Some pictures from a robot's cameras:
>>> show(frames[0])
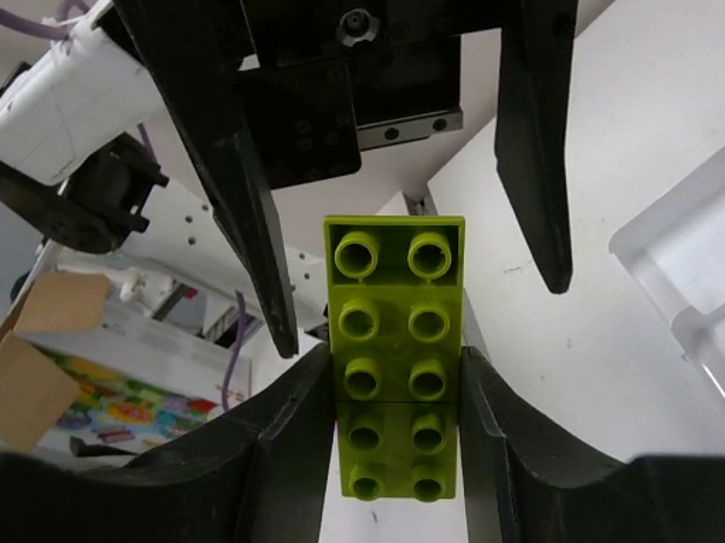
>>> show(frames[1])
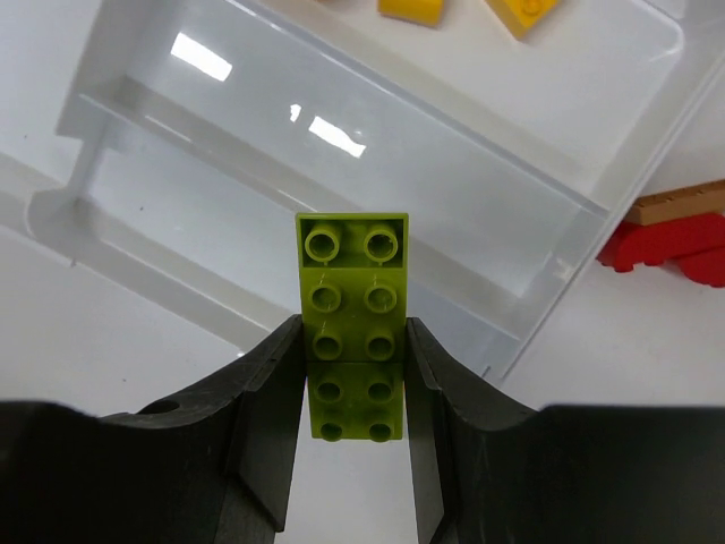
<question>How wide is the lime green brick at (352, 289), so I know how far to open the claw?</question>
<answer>Something like 0.030 metres.</answer>
